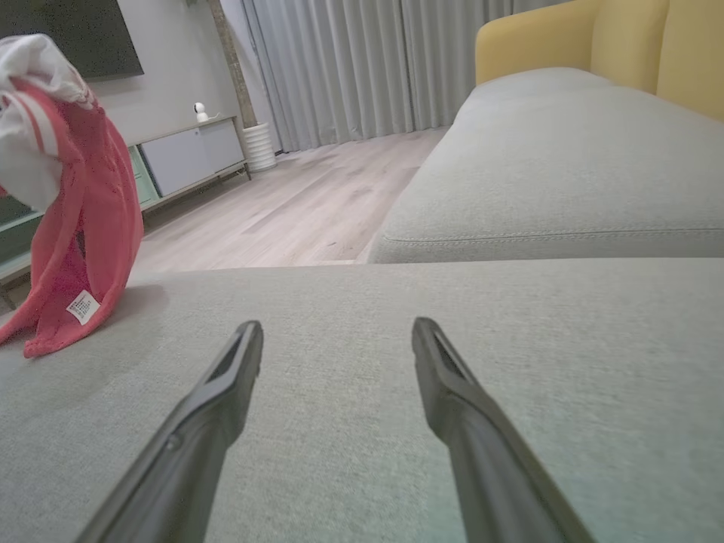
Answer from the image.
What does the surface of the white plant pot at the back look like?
It has horizontal ridges running around it.
Can you see whether pixel (305, 193) or pixel (276, 68) is farther from the camera?
pixel (276, 68)
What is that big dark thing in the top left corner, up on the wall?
It looks like a wall-mounted television screen.
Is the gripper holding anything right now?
No, the gripper's two fingers are open with nothing between them.
Can you tell how much farther the camera is from pixel (182, 360) than from the sofa at (527, 376) (cm)? A rough figure will do.
7 cm
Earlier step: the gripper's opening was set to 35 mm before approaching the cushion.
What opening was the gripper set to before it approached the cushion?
35 mm
